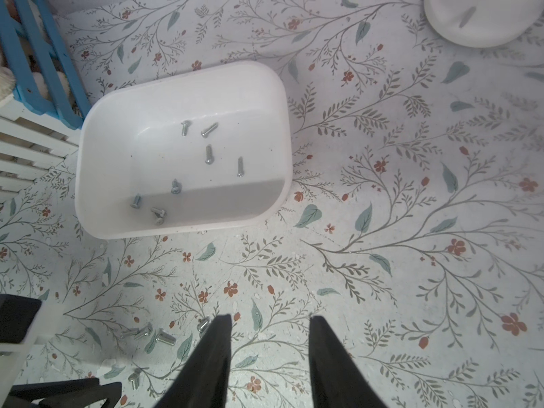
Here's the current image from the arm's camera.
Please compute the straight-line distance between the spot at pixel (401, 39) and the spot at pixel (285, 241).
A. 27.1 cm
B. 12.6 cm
A.
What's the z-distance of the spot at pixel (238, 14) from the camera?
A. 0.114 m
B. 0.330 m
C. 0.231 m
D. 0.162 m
B.
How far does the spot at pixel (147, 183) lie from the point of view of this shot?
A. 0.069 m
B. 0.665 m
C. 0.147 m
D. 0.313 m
D.
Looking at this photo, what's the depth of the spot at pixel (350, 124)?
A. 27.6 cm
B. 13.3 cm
A.
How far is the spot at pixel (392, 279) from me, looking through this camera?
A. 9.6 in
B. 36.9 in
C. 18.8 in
A.
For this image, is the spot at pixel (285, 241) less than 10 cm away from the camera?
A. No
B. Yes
A.
